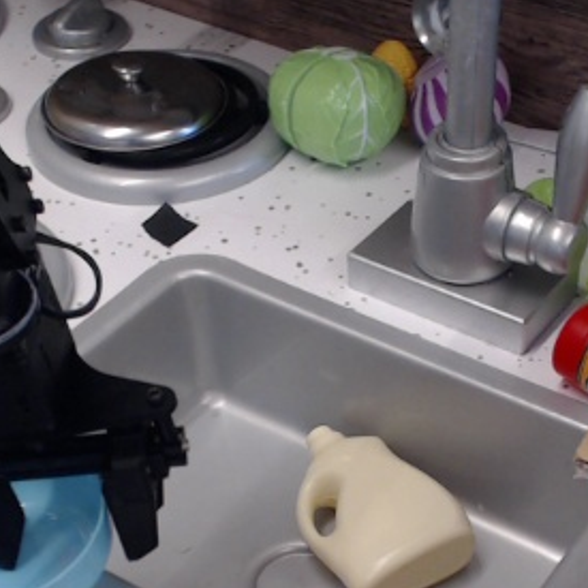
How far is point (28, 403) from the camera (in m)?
0.41
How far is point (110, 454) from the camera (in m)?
0.43
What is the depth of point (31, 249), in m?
0.39
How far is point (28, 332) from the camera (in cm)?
38.8
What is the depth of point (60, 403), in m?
0.42
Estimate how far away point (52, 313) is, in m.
0.42
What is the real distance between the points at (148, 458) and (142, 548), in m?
0.04
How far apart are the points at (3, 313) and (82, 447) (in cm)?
6.8
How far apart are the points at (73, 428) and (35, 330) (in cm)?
3.4
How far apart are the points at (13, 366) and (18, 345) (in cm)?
0.8
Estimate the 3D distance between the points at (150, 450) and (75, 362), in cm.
4.0
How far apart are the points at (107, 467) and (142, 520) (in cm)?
2.5
